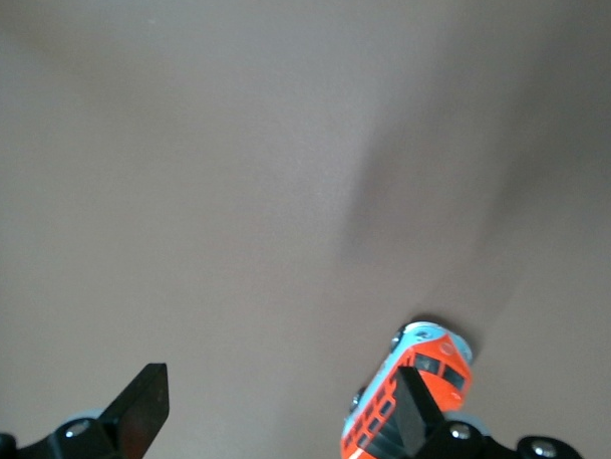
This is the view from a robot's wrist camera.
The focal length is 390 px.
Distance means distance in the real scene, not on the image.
- Distance (pixel x=7, y=200, pixel x=122, y=353): 18.5 cm
- pixel x=122, y=353 camera distance: 39.8 cm
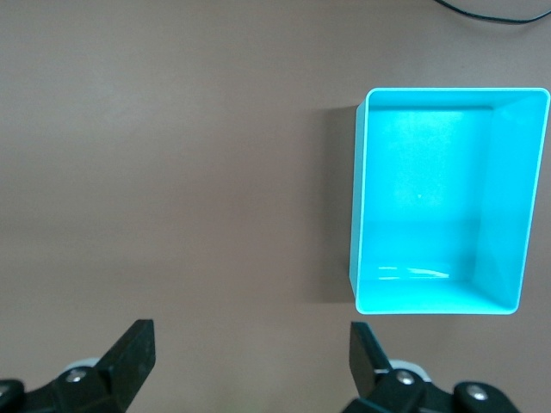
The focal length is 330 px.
- Distance (pixel x=265, y=78, pixel x=85, y=157): 32.6 cm
- pixel x=392, y=39 camera distance: 51.3 cm
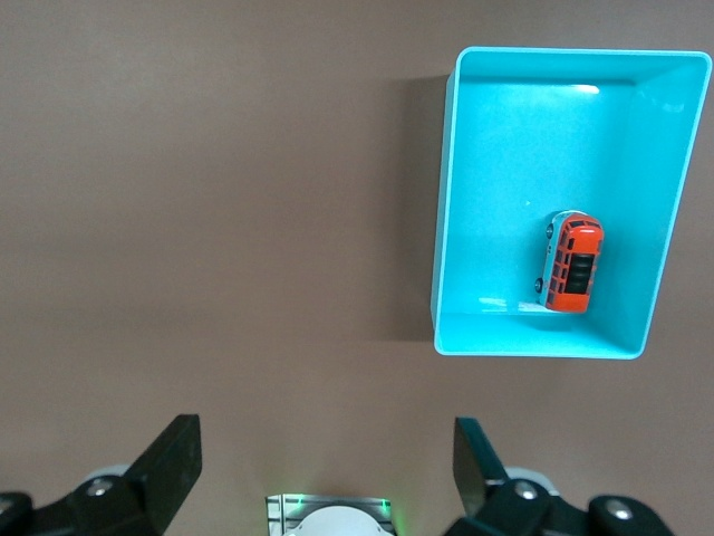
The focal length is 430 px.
- Distance (pixel x=694, y=20, pixel x=542, y=359): 43.9 cm
- pixel x=542, y=359 camera distance: 60.6 cm
